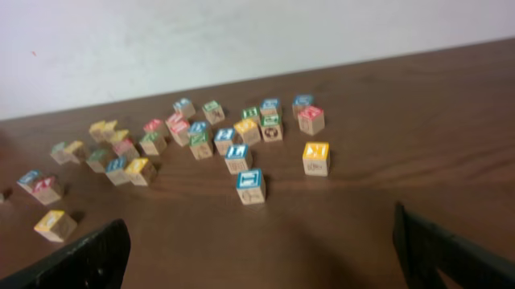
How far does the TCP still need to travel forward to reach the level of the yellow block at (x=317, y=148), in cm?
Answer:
23.2
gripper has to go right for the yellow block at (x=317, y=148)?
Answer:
yes
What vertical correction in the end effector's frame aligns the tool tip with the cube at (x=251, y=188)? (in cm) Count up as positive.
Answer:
-10.7
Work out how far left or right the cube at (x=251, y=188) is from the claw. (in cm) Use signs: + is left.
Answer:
+0.5
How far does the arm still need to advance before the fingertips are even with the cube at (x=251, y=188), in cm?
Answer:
19.0
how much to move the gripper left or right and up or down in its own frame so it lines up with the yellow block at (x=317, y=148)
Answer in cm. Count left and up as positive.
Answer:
-7.9, -7.5
